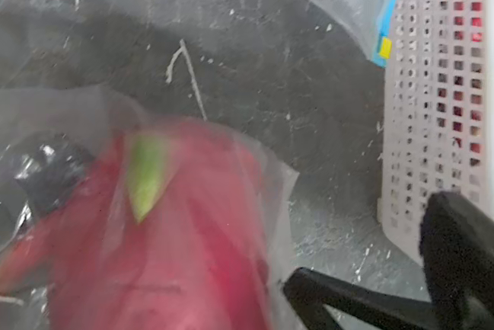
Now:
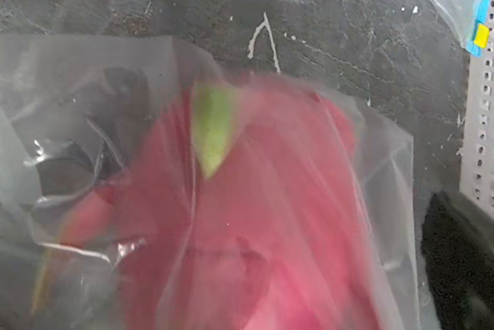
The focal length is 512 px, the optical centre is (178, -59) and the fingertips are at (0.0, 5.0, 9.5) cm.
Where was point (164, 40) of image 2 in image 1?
[93, 90]
